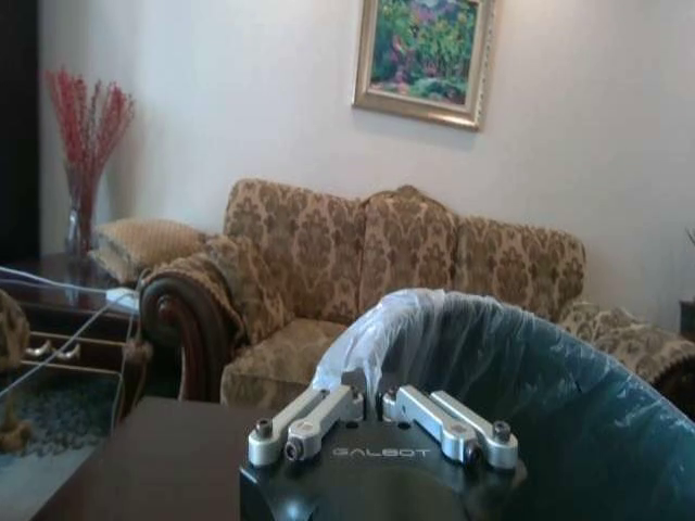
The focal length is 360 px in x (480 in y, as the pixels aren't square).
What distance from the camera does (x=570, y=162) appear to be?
7.539 ft

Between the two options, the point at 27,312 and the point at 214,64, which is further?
the point at 214,64

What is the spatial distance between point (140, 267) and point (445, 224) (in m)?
1.564

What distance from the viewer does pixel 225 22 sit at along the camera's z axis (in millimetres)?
2104

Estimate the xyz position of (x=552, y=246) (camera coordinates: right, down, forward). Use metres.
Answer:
(1.160, -0.063, 2.014)

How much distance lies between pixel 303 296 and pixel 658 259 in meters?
2.411

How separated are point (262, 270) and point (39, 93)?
164.5 cm

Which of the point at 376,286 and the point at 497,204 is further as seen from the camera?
the point at 497,204

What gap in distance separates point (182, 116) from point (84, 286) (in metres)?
0.934

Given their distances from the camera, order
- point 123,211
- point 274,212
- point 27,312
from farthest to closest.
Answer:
point 123,211
point 274,212
point 27,312

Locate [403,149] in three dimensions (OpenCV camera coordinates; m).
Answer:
(0.337, -0.534, 2.237)

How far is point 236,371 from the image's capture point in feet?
4.342

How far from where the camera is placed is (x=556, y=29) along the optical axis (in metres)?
2.214

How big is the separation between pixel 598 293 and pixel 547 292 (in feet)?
2.265

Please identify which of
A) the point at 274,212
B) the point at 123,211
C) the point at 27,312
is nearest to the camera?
the point at 27,312

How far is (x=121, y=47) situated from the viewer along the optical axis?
2.079 m

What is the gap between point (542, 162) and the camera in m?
2.289

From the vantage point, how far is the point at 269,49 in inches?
84.00

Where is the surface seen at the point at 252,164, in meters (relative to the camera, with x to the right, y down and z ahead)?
(-0.602, -0.450, 2.184)

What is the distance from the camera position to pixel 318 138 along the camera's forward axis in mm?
2198

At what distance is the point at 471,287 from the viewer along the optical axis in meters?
1.962

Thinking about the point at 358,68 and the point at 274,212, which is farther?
the point at 358,68

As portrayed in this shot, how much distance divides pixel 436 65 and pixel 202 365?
1.835m
